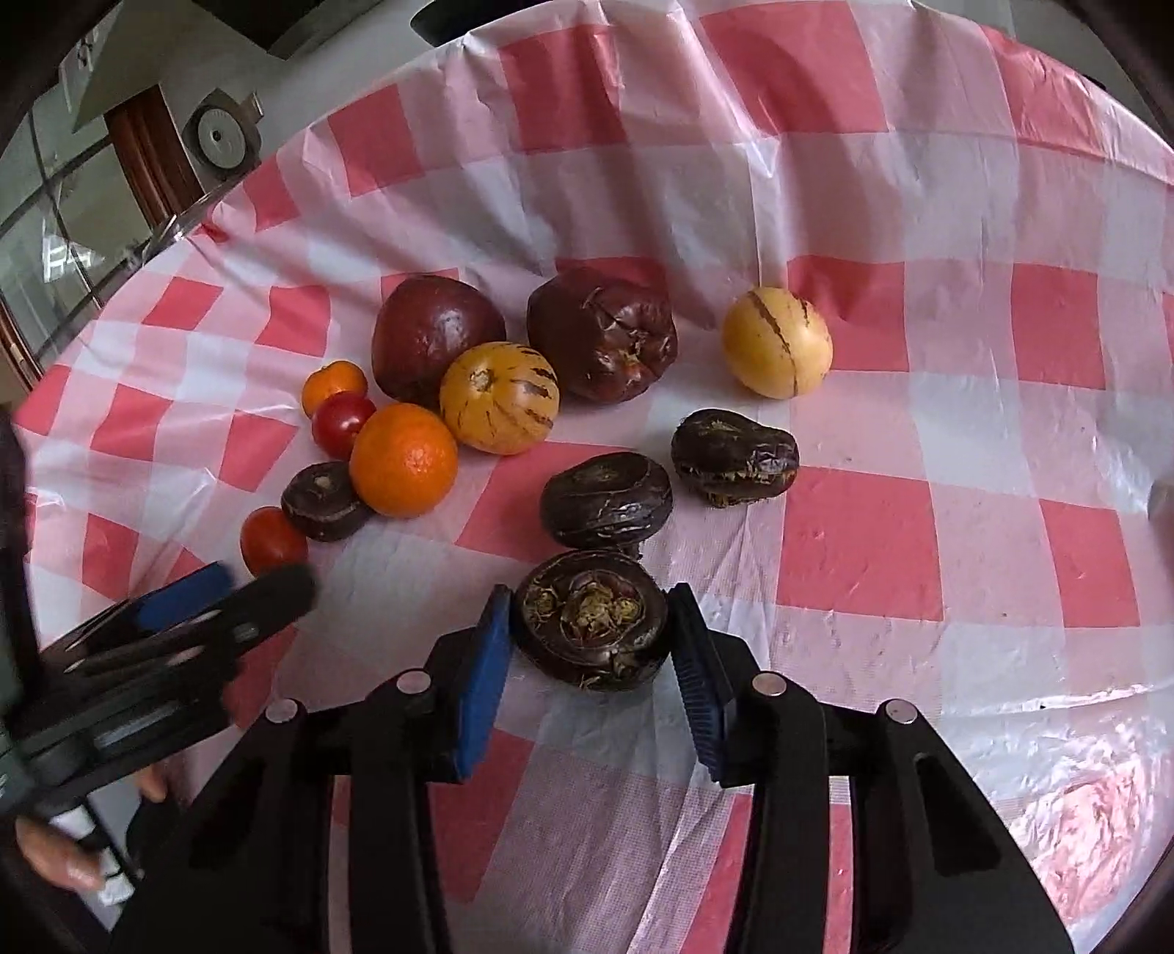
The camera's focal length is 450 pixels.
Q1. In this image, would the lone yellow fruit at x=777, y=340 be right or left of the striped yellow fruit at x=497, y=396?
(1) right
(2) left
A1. 1

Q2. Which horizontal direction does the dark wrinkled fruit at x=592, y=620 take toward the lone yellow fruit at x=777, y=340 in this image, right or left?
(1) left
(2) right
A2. 2

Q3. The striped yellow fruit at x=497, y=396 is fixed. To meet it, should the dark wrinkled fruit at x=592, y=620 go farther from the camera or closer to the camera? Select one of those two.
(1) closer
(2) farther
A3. 2

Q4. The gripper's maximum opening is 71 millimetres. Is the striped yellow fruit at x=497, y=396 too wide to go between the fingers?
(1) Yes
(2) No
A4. 2

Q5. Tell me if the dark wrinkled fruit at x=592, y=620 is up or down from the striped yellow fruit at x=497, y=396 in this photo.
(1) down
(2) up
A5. 1

